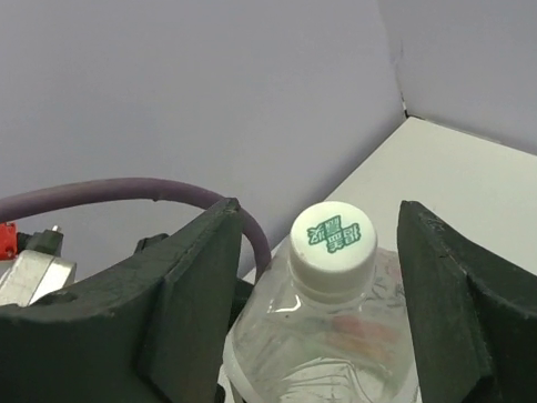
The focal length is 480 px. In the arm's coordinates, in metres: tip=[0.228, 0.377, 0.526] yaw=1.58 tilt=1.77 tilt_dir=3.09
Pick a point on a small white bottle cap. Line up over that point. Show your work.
Small white bottle cap: pixel (332, 257)
Spot straight below the gripper: (331, 237)
Error right in the picture ≈ 0.000 m
Error up in the picture ≈ -0.007 m
Picture right, in the arm's axes = (cos(yaw), sin(yaw)) = (cos(1.58), sin(1.58)) = (-0.009, 1.000)
Picture up, in the arm's axes = (-sin(yaw), cos(yaw)) = (-1.000, -0.009)
Move = error right × picture right + error up × picture up = 0.000 × (-0.009, 1.000) + (-0.007) × (-1.000, -0.009) = (0.007, 0.000) m
New position = tip + move = (0.228, 0.377) + (0.007, 0.000) = (0.235, 0.377) m
Distance to move = √(0.007² + 0.000²) = 0.007 m
Lined up already (within 0.02 m)? 0.007 < 0.02, so yes
